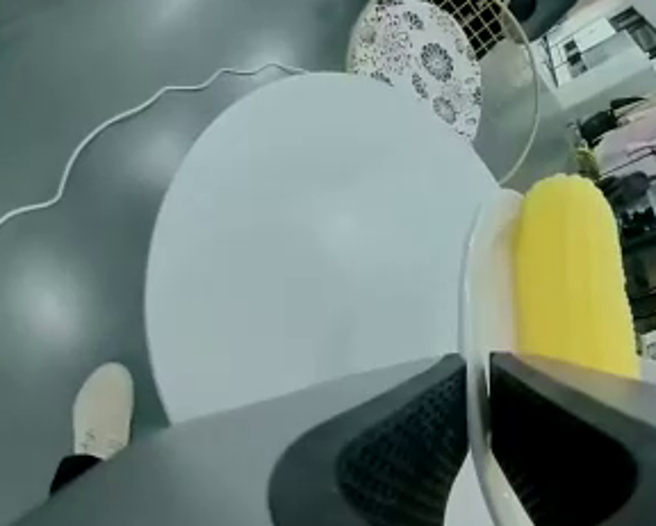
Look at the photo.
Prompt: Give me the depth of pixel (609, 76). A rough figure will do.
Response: Roughly 3199 millimeters from the viewpoint.

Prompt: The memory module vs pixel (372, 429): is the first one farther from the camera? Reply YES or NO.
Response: This photo doesn't show any memory module.

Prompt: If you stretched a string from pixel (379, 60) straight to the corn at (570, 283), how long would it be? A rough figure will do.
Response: Just about 677 millimeters.

